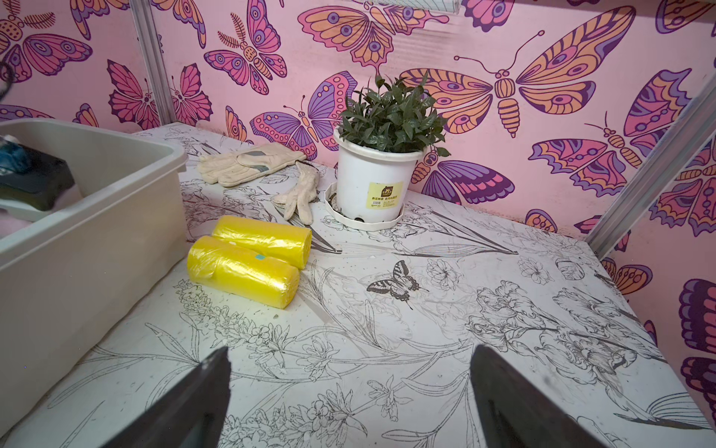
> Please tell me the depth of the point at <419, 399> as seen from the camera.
Roughly 10.1 in from the viewpoint.
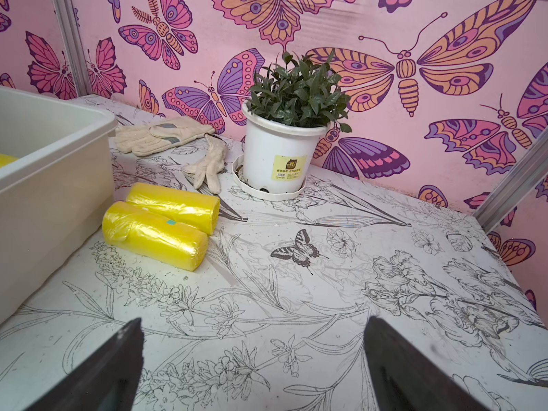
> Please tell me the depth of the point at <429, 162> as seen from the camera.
Roughly 22.9 in from the viewpoint.
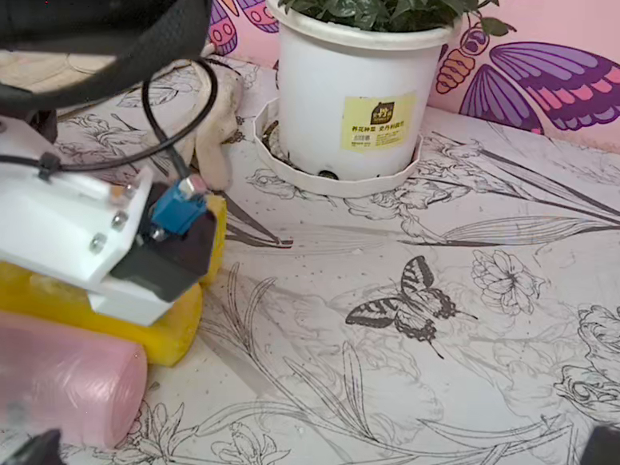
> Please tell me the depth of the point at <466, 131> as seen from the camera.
Roughly 22.8 in from the viewpoint.
